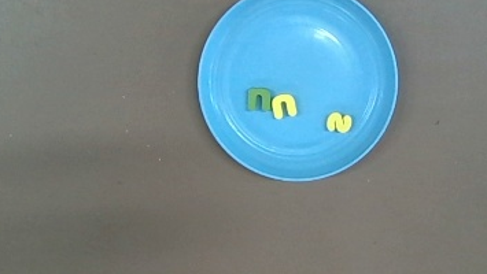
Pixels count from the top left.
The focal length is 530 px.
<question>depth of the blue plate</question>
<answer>0.539 meters</answer>
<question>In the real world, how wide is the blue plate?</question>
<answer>0.198 meters</answer>
